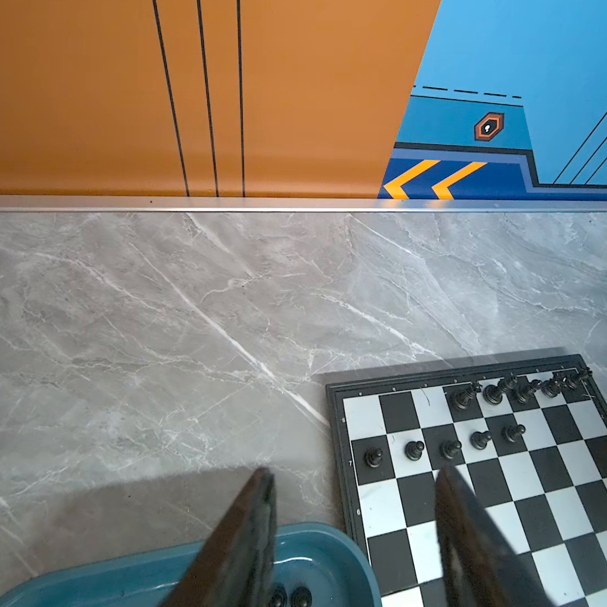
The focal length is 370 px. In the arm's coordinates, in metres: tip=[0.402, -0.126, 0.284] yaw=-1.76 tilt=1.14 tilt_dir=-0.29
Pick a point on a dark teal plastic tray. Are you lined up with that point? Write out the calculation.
Dark teal plastic tray: at (127, 584)
Where the gripper would land if lowered straight down: (278, 557)
Error right in the image ≈ -0.104 m
Error up in the image ≈ -0.016 m
Image right, in the arm's axes = (cos(yaw), sin(yaw)) = (cos(-1.76), sin(-1.76)) = (-0.188, -0.982)
Image up, in the arm's axes = (-sin(yaw), cos(yaw)) = (0.982, -0.188)
Move = error right × image right + error up × image up = -0.104 × (-0.188, -0.982) + (-0.016) × (0.982, -0.188) = (0.004, 0.105) m
Goal = tip + move = (0.402, -0.126) + (0.004, 0.105) = (0.406, -0.021) m
Length of the move = √(0.004² + 0.105²) = 0.105 m
Lined up (within 0.02 m)? 0.105 ≥ 0.02, so no
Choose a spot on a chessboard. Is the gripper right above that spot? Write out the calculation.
Chessboard: at (563, 492)
Where the gripper would land if lowered straight down: (278, 557)
Error right in the image ≈ 0.263 m
Error up in the image ≈ 0.047 m
Image right, in the arm's axes = (cos(yaw), sin(yaw)) = (cos(-1.76), sin(-1.76)) = (-0.188, -0.982)
Image up, in the arm's axes = (-sin(yaw), cos(yaw)) = (0.982, -0.188)
Move = error right × image right + error up × image up = 0.263 × (-0.188, -0.982) + 0.047 × (0.982, -0.188) = (-0.003, -0.267) m
Goal = tip + move = (0.402, -0.126) + (-0.003, -0.267) = (0.399, -0.393) m
Length of the move = √((-0.003)² + (-0.267)²) = 0.267 m
Lined up (within 0.02 m)? 0.267 ≥ 0.02, so no
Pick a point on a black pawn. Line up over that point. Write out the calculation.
Black pawn: at (452, 445)
Where the gripper would land if lowered straight down: (278, 557)
Error right in the image ≈ 0.147 m
Error up in the image ≈ 0.077 m
Image right, in the arm's axes = (cos(yaw), sin(yaw)) = (cos(-1.76), sin(-1.76)) = (-0.188, -0.982)
Image up, in the arm's axes = (-sin(yaw), cos(yaw)) = (0.982, -0.188)
Move = error right × image right + error up × image up = 0.147 × (-0.188, -0.982) + 0.077 × (0.982, -0.188) = (0.048, -0.159) m
Goal = tip + move = (0.402, -0.126) + (0.048, -0.159) = (0.450, -0.285) m
Length of the move = √(0.048² + (-0.159)²) = 0.166 m
Already lined up (within 0.02 m)? 0.166 ≥ 0.02, so no
